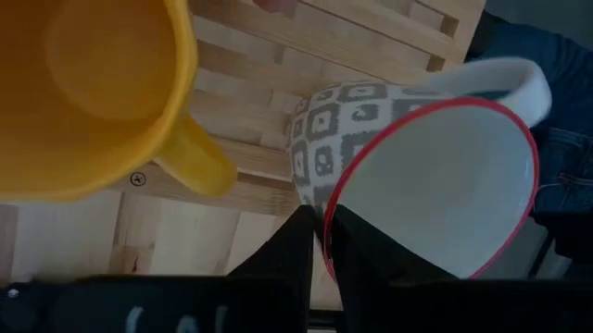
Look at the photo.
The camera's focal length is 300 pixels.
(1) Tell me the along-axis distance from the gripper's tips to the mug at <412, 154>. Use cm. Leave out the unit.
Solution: 2
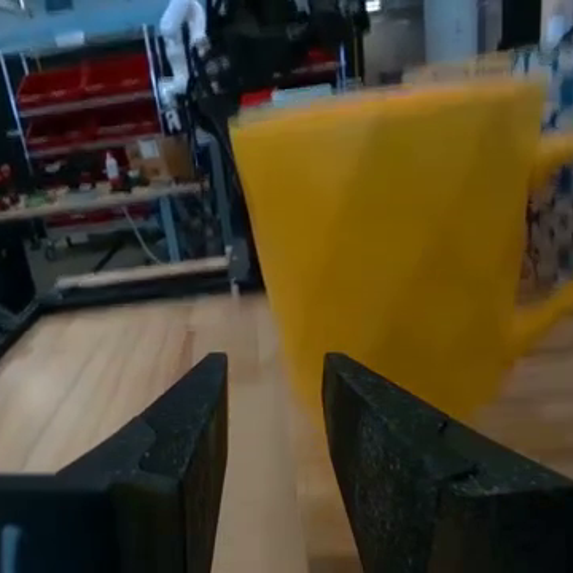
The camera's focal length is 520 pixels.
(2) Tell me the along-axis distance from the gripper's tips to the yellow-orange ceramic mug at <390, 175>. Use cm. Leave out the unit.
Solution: 3
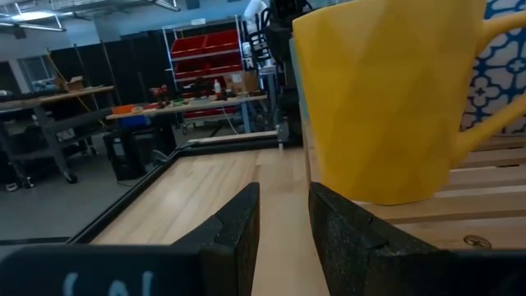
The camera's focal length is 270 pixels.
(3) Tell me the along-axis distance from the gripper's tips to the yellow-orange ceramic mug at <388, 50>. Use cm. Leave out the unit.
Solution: 2
